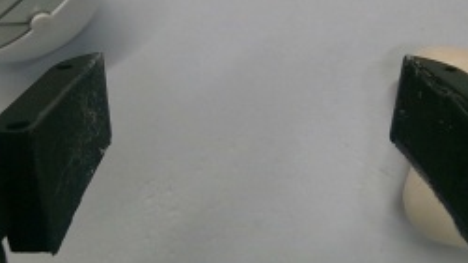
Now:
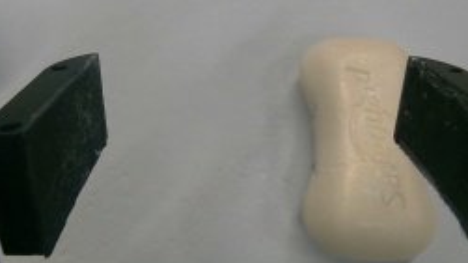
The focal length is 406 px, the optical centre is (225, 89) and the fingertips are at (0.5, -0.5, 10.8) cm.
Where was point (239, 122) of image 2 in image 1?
[339, 113]
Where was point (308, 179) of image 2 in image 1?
[406, 170]
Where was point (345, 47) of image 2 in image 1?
[445, 55]
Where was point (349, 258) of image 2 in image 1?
[444, 242]
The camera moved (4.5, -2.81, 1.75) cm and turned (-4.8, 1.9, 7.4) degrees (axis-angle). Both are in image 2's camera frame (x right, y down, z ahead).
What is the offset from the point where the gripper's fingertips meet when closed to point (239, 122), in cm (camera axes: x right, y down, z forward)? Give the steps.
Same point in image 1: (339, 113)
Lens distortion: small
Corrected for the turn = (339, 113) rotated by (4.8, -1.9, -7.4) degrees = (325, 65)
Shift in x = 325 − 239 = 86 px
Pixels from centre = 325 − 225 = 100 px
Depth = (focal length × move right − pixels from centre × move ahead) / shift = (406 × 4.5 − 100 × 1.75) / 86 = (1827 − 175) / 86 = 1652 / 86 = 19.2 cm
Right of the camera = (x − centre x) × depth / focal length = (239 − 225) × 19.2 / 406 = 0.7 cm
Down from the camera = (y − centre y) × depth / focal length = (122 − 89) × 19.2 / 406 = 1.6 cm
Offset = (right, down, depth) − fingertips = (0.7, 1.6, 19.2) − (0.5, -0.5, 10.8) = (0.2, 2.1, 8.4) cm
Between the fingers? no
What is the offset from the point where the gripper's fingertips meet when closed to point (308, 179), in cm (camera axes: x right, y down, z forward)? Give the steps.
Same point in image 1: (406, 170)
Lens distortion: small
Corrected for the turn = (406, 170) rotated by (4.8, -1.9, -7.4) degrees = (395, 112)
Shift in x = 395 − 308 = 87 px
Pixels from centre = 395 − 225 = 170 px
Depth = (focal length × move right − pixels from centre × move ahead) / shift = (406 × 4.5 − 170 × 1.75) / 87 = (1827 − 297.5) / 87 = 1529.5 / 87 = 17.6 cm
Right of the camera = (x − centre x) × depth / focal length = (308 − 225) × 17.6 / 406 = 3.6 cm
Down from the camera = (y − centre y) × depth / focal length = (179 − 89) × 17.6 / 406 = 3.9 cm
Offset = (right, down, depth) − fingertips = (3.6, 3.9, 17.6) − (0.5, -0.5, 10.8) = (3.1, 4.4, 6.8) cm
Between the fingers? no
